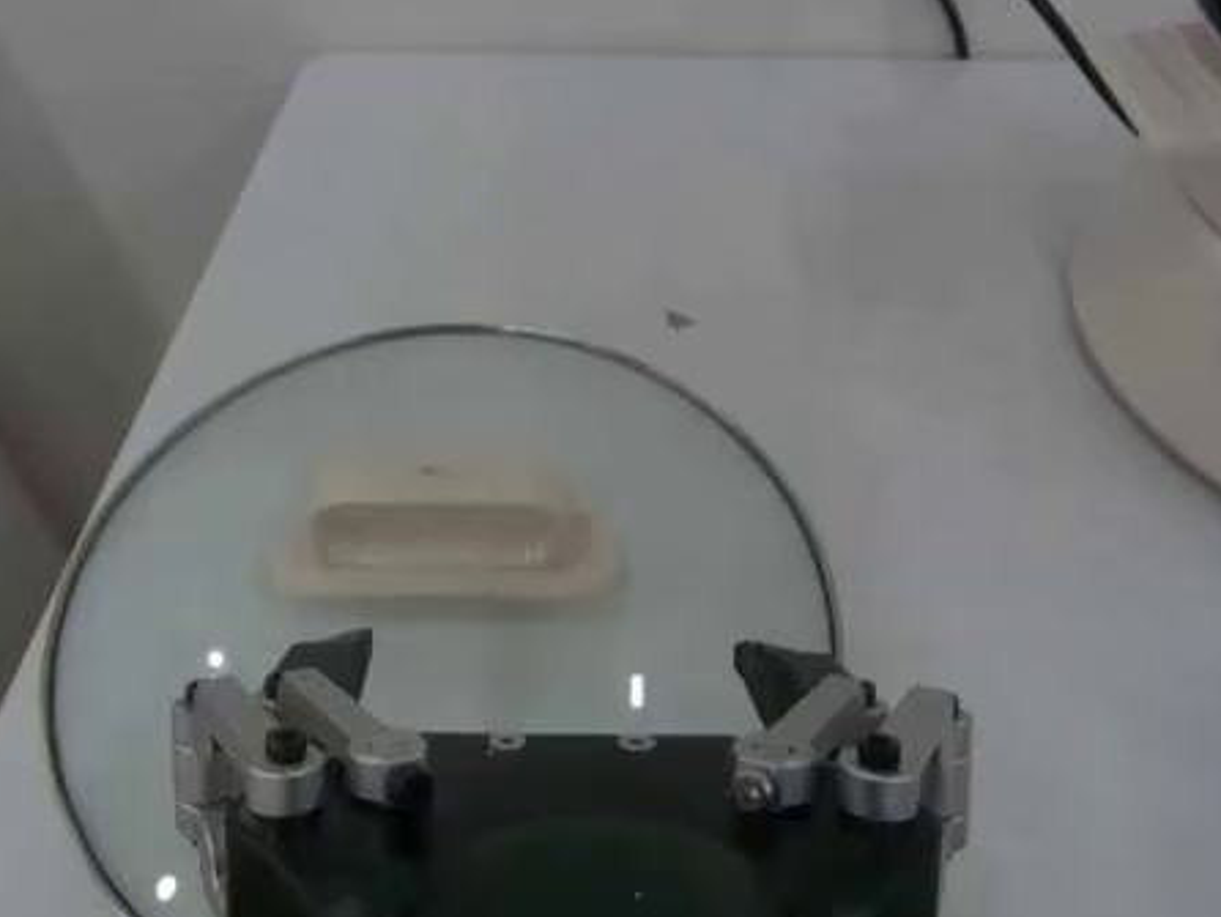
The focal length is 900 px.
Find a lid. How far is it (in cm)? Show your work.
Pixel: (633, 494)
Endpoints: (48, 724), (763, 454)
Apparent size = sqrt((763 - 48)^2 + (724 - 454)^2) = 764 px
True size ≈ 28.5 cm
Depth = focal length * true size / apparent size = 900 * 28.5 / 764 = 33.6 cm
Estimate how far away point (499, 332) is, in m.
0.429
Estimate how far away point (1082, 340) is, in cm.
42.8
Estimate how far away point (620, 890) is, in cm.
12.7
